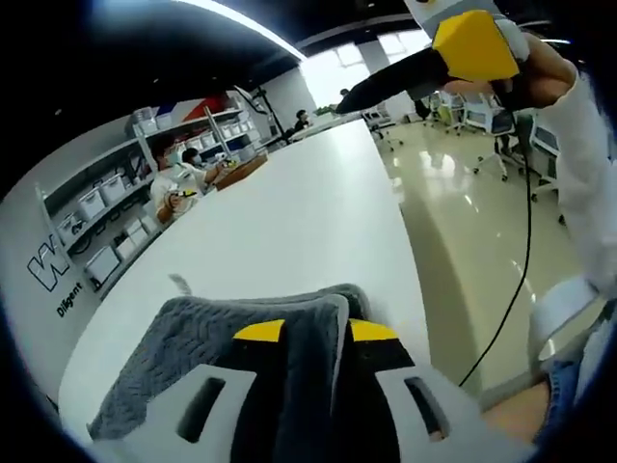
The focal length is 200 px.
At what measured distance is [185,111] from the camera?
2989 mm

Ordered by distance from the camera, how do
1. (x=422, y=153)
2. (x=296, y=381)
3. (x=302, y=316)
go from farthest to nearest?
(x=422, y=153), (x=302, y=316), (x=296, y=381)

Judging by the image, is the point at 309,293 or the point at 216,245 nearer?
the point at 309,293

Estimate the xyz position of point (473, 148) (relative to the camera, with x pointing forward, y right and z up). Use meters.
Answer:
(2.190, 2.453, 1.262)

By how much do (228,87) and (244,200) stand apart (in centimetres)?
519.2

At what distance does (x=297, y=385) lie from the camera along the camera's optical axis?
0.344 feet

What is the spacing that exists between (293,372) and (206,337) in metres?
0.117

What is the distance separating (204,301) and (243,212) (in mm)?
309

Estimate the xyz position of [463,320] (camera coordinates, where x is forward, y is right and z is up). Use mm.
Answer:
(759, 771, -458)

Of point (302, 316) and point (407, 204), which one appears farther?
point (407, 204)

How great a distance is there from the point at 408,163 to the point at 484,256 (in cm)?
200.0

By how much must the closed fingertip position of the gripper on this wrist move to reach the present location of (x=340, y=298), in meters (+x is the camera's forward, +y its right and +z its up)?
(0.019, 0.023, 0.001)

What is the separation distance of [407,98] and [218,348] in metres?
6.235

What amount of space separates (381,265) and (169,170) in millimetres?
1650

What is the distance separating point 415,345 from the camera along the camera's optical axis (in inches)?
4.19

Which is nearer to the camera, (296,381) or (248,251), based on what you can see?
(296,381)

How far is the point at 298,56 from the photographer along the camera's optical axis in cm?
378.2

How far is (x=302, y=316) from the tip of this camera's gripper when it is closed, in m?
0.033

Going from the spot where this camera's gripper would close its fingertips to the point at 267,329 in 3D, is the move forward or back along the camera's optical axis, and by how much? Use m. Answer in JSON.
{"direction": "back", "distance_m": 0.030}

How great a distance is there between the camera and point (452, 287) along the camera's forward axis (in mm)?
944

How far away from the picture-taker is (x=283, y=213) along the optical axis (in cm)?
38.1

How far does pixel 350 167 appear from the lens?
0.455m

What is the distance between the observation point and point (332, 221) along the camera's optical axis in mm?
284

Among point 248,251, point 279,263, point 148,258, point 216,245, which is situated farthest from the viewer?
point 148,258

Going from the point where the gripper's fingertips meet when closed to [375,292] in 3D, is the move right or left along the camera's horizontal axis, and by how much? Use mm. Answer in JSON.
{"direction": "right", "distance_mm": 55}

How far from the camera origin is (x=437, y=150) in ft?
8.501

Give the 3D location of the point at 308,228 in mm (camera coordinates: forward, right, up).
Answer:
(296, -7, 4)
